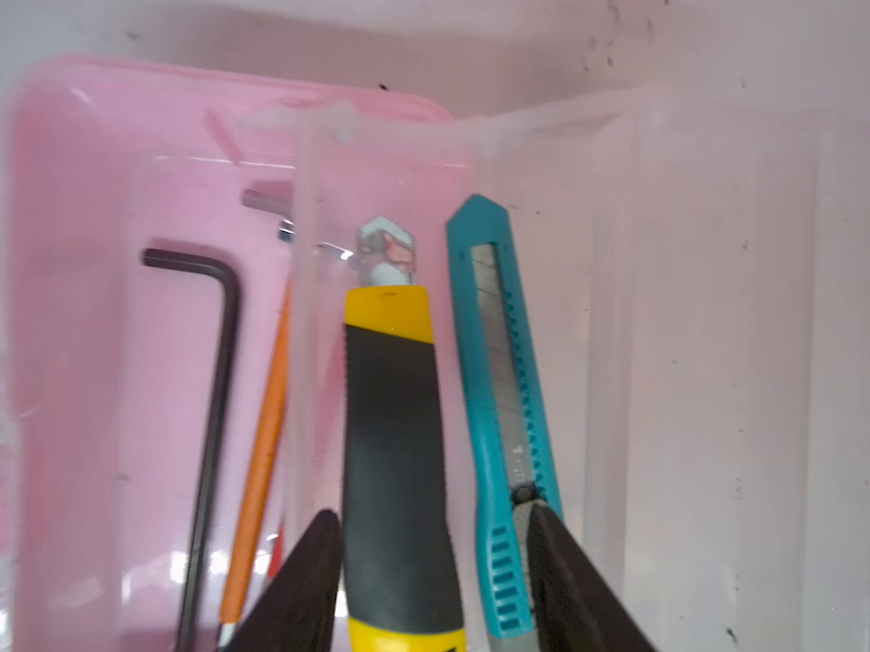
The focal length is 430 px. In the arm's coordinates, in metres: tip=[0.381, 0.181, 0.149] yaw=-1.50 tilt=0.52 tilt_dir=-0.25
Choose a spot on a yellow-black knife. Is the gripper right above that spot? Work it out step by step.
Yellow-black knife: pixel (395, 437)
Where the gripper would land: (399, 458)
Offset right in the image: about -0.001 m
Offset up in the image: about 0.007 m
Image right, in the arm's axes = (cos(yaw), sin(yaw)) = (cos(-1.50), sin(-1.50)) = (0.071, -0.997)
Image up, in the arm's axes = (-sin(yaw), cos(yaw)) = (0.997, 0.071)
Move = offset right * image right + offset up * image up = -0.001 * (0.071, -0.997) + 0.007 * (0.997, 0.071) = (0.007, 0.001) m
Target = tip + move = (0.381, 0.181) + (0.007, 0.001) = (0.388, 0.182) m
Length of the move = sqrt(0.007^2 + 0.001^2) = 0.007 m
Lined up (within 0.02 m)? 0.007 < 0.02, so yes
